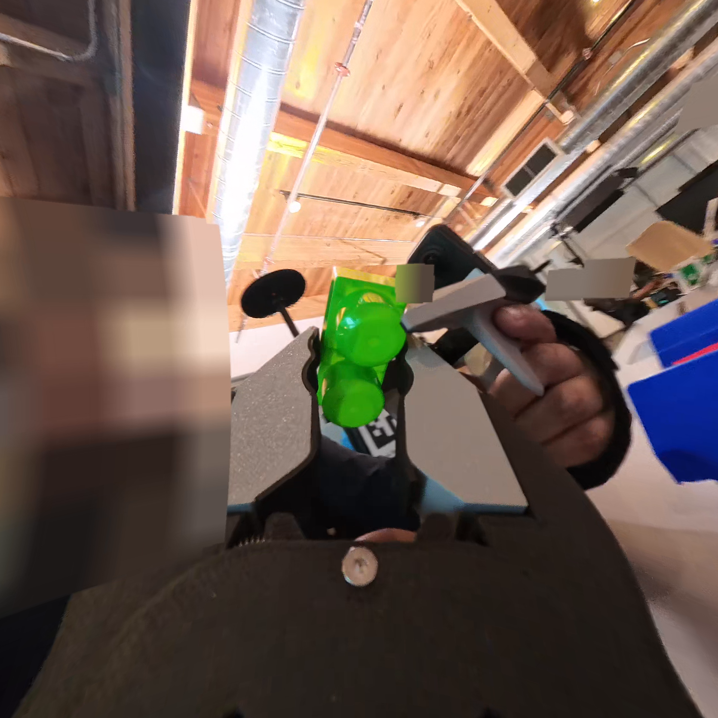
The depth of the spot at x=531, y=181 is 12.5 feet.
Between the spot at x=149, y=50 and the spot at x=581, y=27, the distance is 13.3 feet.
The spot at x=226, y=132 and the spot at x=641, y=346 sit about 6.9 feet from each other.
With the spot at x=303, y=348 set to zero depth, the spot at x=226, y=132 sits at 5.0 feet.
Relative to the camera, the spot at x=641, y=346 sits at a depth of 2.7 feet.
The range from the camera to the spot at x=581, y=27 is 9.8 feet.
